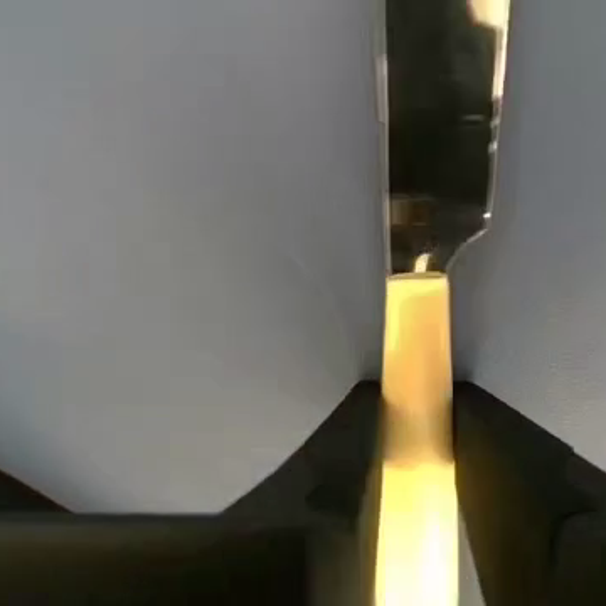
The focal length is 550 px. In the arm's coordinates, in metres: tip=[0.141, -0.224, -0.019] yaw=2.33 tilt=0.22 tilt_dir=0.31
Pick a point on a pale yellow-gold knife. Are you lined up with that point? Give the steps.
Pale yellow-gold knife: at (441, 152)
Spot straight below the gripper: (413, 404)
Error right in the picture ≈ 0.001 m
Error up in the picture ≈ 0.054 m
Picture right, in the arm's axes = (cos(yaw), sin(yaw)) = (cos(2.33), sin(2.33)) = (-0.688, 0.725)
Picture up, in the arm's axes = (-sin(yaw), cos(yaw)) = (-0.725, -0.688)
Move = error right × picture right + error up × picture up = 0.001 × (-0.688, 0.725) + 0.054 × (-0.725, -0.688) = (-0.040, -0.036) m
Target = tip + move = (0.141, -0.224) + (-0.040, -0.036) = (0.101, -0.260) m
Length of the move = √((-0.040)² + (-0.036)²) = 0.054 m
Lined up (within 0.02 m)? 0.054 ≥ 0.02, so no
